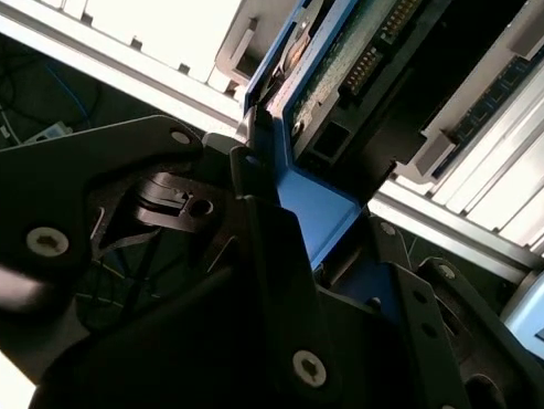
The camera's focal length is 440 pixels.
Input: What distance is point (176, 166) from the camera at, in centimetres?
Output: About 10.5 cm.
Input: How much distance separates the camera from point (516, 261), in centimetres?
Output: 43.4 cm or so.
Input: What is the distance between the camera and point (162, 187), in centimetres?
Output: I'd estimate 10.6 cm.
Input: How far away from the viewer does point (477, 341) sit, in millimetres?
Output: It's roughly 102 mm from the lens.
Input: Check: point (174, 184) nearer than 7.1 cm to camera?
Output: no
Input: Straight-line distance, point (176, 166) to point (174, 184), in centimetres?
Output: That's roughly 0.5 cm.
